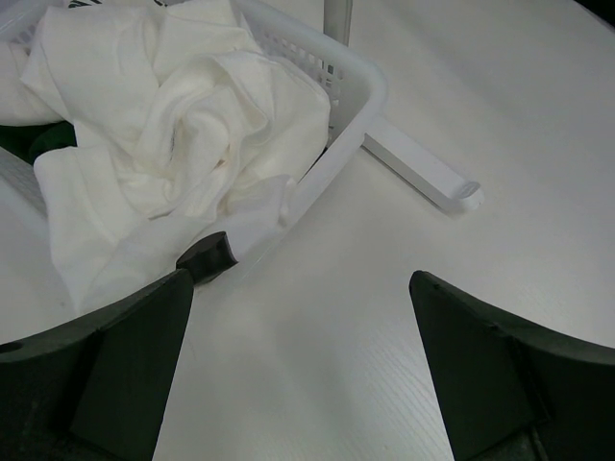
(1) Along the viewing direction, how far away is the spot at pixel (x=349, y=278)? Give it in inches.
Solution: about 13.5 in
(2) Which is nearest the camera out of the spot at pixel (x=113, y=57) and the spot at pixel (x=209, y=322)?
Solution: the spot at pixel (x=113, y=57)
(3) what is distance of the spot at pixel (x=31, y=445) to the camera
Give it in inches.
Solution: about 2.6 in
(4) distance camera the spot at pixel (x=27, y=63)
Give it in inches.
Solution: about 10.9 in
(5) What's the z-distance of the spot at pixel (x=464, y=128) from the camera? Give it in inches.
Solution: about 15.4 in
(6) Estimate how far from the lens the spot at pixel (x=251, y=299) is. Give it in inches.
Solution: about 13.4 in
